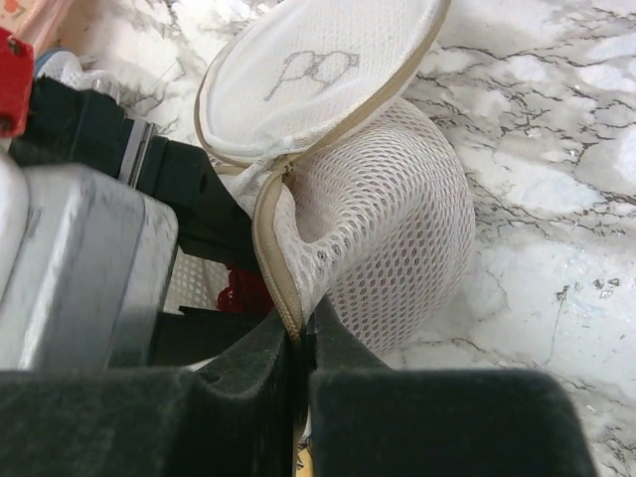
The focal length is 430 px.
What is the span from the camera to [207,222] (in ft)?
0.486

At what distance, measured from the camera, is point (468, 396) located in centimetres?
3.3

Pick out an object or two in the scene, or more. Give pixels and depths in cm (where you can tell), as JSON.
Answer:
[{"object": "bra icon", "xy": [318, 70]}, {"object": "laundry bag", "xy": [388, 229], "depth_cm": 16.0}]

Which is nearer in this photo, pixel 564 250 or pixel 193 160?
pixel 193 160

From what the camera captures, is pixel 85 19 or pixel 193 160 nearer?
pixel 193 160

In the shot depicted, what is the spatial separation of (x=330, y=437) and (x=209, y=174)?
4.97 inches

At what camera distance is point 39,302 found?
0.068 m

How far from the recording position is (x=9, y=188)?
7.1 centimetres

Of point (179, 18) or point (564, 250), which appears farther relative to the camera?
point (179, 18)

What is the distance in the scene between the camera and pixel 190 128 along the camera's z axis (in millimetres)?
328

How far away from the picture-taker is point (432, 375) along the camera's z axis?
0.112ft

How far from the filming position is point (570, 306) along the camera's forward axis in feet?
0.719

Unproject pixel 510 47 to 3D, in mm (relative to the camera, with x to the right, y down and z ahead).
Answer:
(108, -107, 239)

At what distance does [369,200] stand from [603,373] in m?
0.160

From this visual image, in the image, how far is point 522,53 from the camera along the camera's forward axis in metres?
0.236

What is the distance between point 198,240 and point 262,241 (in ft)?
0.173

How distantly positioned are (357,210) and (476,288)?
12.0cm

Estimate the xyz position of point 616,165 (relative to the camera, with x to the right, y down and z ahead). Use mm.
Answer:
(152, -37, 215)
